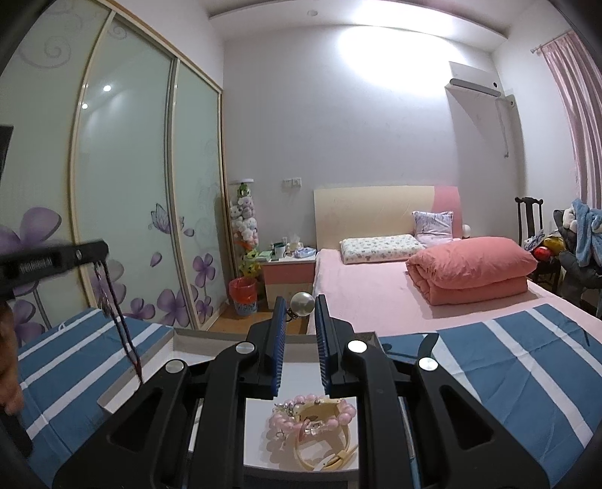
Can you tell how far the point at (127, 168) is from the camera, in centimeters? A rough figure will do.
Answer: 97
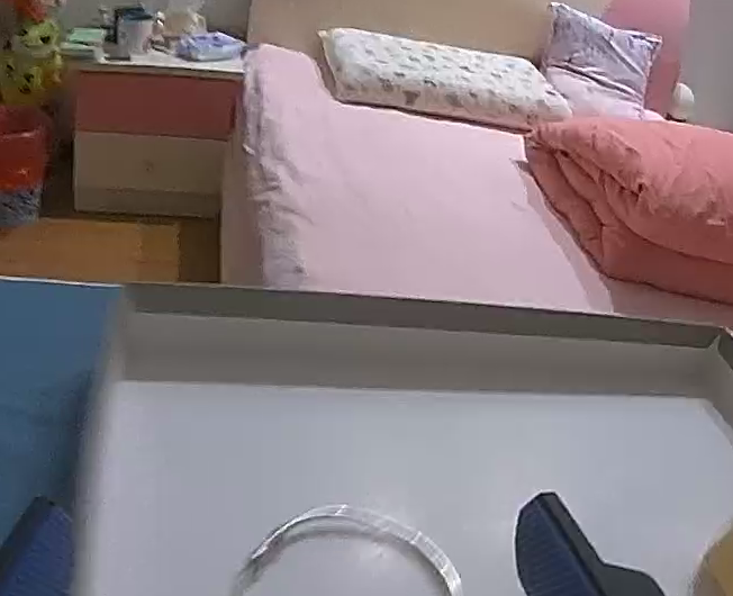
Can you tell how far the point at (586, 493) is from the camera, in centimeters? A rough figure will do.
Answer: 27
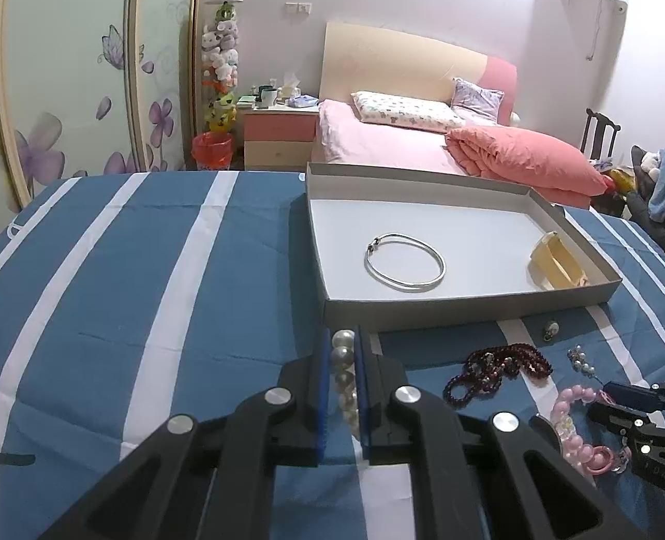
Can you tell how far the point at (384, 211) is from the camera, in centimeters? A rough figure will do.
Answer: 34
